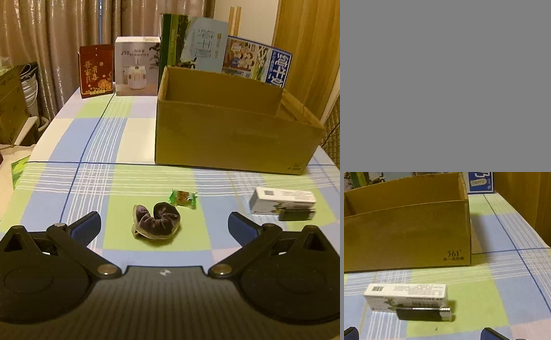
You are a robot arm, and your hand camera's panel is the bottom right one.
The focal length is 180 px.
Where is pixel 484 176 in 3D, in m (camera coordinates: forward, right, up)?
(0.625, 0.141, 0.289)

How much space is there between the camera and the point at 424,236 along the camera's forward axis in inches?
12.23

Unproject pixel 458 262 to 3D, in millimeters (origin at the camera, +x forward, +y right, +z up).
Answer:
(346, 21, -12)

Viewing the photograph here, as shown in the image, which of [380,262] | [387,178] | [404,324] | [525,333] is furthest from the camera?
[387,178]

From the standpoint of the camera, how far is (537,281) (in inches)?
12.05

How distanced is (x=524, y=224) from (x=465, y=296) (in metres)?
0.29

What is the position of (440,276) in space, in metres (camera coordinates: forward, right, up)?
(0.335, -0.013, -0.037)

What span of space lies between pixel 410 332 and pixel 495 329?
121 mm

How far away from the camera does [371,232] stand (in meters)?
0.30

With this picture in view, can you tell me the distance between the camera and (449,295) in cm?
29.7

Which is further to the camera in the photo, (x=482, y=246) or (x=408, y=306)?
(x=482, y=246)

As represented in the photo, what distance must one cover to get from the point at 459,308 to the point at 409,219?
159 mm

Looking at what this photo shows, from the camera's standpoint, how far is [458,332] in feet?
0.78

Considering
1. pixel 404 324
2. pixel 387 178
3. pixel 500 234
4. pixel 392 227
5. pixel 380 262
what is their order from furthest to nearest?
pixel 387 178 → pixel 500 234 → pixel 380 262 → pixel 392 227 → pixel 404 324

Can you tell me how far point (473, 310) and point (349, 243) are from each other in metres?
0.25

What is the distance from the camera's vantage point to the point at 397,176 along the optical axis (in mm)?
570

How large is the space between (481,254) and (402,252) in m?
0.16

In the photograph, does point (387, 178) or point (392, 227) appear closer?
point (392, 227)

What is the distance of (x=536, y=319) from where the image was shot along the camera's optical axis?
244 mm

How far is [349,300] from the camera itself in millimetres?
302

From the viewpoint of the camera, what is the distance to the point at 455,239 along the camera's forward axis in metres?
0.32

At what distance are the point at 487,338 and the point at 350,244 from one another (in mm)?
305

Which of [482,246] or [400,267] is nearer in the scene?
[400,267]
